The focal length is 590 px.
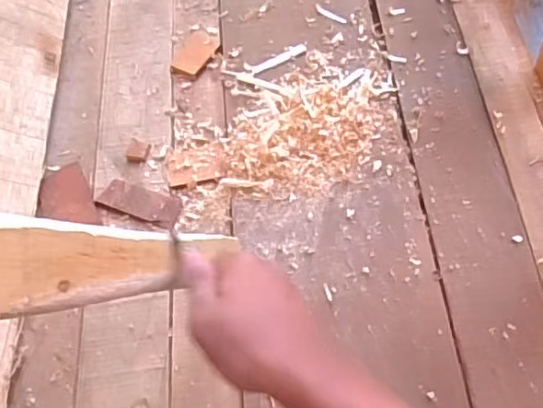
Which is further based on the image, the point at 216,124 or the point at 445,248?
the point at 216,124

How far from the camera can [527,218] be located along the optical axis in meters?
0.574

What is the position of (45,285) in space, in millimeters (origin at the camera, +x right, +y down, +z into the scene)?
(-108, 39, 291)

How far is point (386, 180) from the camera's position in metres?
0.614

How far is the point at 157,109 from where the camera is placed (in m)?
0.703

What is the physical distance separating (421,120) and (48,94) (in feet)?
1.436

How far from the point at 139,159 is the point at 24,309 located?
404mm

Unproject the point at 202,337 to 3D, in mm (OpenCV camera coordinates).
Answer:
(-43, 83, 374)

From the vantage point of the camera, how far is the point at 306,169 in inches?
24.68

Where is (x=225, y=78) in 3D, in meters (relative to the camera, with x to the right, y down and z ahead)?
(-0.056, -0.152, 0.707)

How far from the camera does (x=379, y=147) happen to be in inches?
24.88

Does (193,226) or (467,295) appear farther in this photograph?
(193,226)

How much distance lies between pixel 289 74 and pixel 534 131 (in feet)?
0.937

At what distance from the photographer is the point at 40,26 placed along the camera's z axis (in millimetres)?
738

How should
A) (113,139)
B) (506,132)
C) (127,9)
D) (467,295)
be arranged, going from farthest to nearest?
(127,9), (113,139), (506,132), (467,295)

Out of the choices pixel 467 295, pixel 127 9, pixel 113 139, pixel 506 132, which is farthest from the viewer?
pixel 127 9

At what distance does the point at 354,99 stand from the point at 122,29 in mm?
331

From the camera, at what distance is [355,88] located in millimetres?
670

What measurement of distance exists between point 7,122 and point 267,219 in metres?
0.310

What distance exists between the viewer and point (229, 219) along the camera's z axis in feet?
2.029

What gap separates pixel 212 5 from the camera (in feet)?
2.534

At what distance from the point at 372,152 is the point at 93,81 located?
36.0cm
